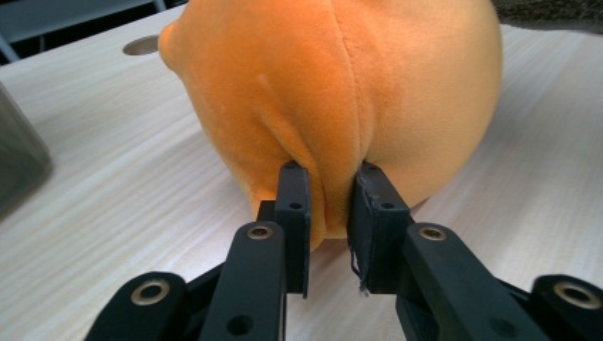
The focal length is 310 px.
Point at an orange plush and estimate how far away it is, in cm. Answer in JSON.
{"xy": [336, 83], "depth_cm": 9.9}
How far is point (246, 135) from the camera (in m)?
0.103
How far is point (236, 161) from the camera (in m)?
0.118
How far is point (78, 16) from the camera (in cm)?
151.5
